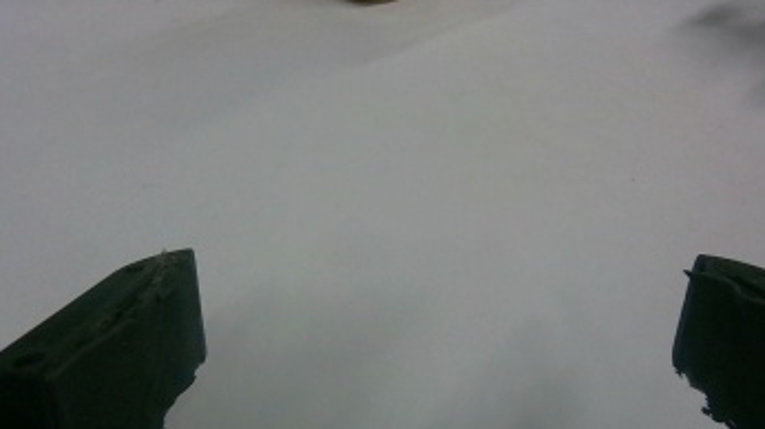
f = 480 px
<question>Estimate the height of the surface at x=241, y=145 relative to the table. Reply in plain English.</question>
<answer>It's 0.000 m up.</answer>
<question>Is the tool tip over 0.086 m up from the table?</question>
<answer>no</answer>
